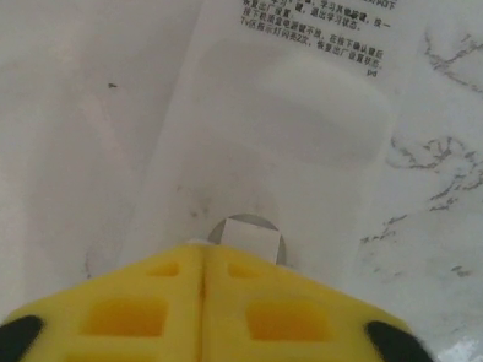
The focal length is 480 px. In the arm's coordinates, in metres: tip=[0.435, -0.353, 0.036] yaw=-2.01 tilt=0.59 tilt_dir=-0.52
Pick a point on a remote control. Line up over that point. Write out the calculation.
Remote control: pixel (319, 49)
Spot straight below the gripper: (200, 248)
Offset right in the image ≈ 0.023 m
Offset up in the image ≈ 0.045 m
Image right, in the arm's axes = (cos(yaw), sin(yaw)) = (cos(-2.01), sin(-2.01)) = (-0.425, -0.905)
Image up, in the arm's axes = (-sin(yaw), cos(yaw)) = (0.905, -0.425)
Move = offset right · image right + offset up · image up = 0.023 · (-0.425, -0.905) + 0.045 · (0.905, -0.425) = (0.031, -0.040) m
Goal = tip + move = (0.435, -0.353) + (0.031, -0.040) = (0.466, -0.393) m
Length of the move = √(0.031² + (-0.040)²) = 0.051 m
Lined up already (within 0.02 m)? 0.051 ≥ 0.02, so no
